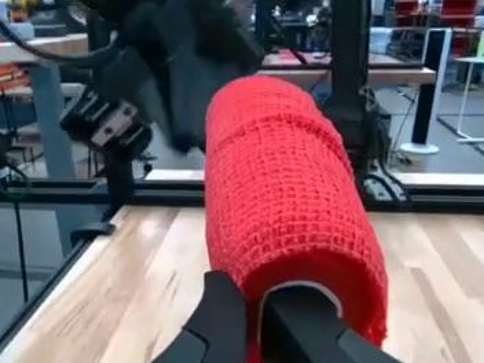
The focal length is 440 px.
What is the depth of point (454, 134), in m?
3.610
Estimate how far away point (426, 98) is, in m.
3.182
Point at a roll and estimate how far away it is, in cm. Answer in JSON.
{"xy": [289, 233], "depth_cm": 9.4}
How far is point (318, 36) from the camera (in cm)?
262.9
